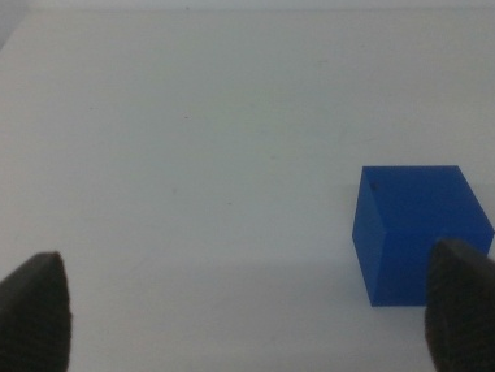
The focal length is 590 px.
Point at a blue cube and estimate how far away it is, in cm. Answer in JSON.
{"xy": [420, 208], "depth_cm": 27.9}
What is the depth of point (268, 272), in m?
0.313
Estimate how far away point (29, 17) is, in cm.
61.6
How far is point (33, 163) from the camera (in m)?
0.398
